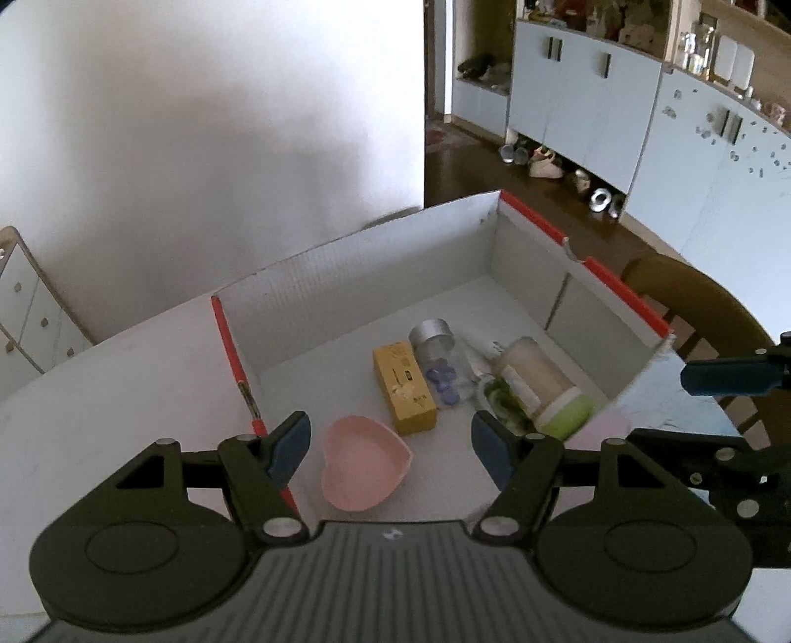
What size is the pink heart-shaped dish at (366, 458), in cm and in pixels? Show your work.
True span ≈ 6.6 cm
Edges: (324, 438), (393, 491)
Apparent span = √((393 - 324)² + (491 - 438)²) = 87 px
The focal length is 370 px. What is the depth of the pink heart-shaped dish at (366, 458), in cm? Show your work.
Depth = focal length × true span / apparent span = 370 × 6.6 / 87 = 28.1 cm
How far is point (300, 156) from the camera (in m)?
0.98
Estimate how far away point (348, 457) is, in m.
0.28
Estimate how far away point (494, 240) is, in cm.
37.7
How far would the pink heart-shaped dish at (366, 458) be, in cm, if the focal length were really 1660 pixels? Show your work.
Depth = focal length × true span / apparent span = 1660 × 6.6 / 87 = 125.9 cm
